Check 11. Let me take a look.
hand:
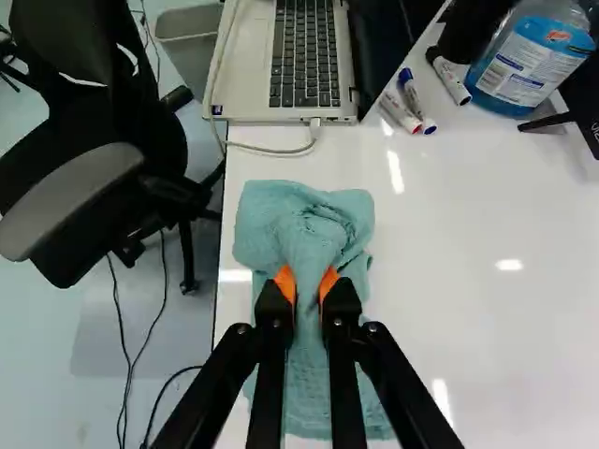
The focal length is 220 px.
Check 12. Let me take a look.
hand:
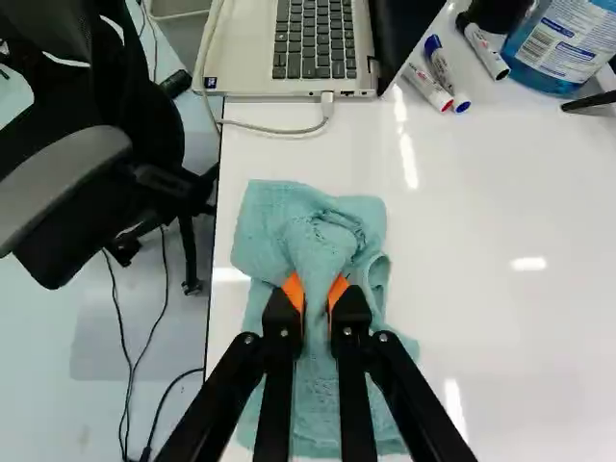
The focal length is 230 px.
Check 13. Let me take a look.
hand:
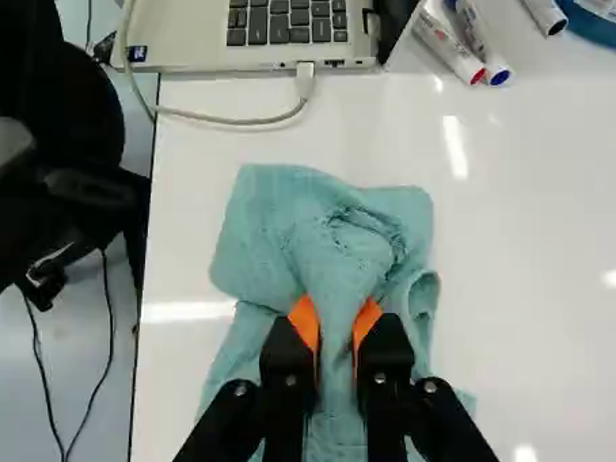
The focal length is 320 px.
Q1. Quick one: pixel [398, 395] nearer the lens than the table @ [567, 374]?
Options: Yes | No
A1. Yes

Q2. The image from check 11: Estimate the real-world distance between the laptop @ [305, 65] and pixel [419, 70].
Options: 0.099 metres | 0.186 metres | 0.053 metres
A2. 0.186 metres

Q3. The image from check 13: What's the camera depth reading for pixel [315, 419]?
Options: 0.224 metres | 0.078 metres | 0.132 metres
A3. 0.132 metres

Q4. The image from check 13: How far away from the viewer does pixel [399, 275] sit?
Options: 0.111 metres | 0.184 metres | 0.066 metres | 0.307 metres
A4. 0.184 metres

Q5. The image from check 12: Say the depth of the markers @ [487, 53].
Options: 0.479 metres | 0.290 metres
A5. 0.290 metres

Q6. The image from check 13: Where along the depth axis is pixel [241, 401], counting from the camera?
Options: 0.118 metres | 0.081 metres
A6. 0.118 metres

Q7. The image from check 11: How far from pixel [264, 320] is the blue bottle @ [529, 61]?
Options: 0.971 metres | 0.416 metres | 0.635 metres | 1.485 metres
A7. 0.416 metres

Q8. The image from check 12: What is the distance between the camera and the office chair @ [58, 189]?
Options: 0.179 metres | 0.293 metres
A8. 0.293 metres

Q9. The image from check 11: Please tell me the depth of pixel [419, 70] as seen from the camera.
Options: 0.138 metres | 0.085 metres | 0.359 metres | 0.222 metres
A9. 0.359 metres

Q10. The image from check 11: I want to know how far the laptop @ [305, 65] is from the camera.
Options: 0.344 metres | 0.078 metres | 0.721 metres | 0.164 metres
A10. 0.344 metres

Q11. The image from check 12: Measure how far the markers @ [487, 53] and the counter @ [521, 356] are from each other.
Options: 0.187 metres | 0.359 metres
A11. 0.359 metres

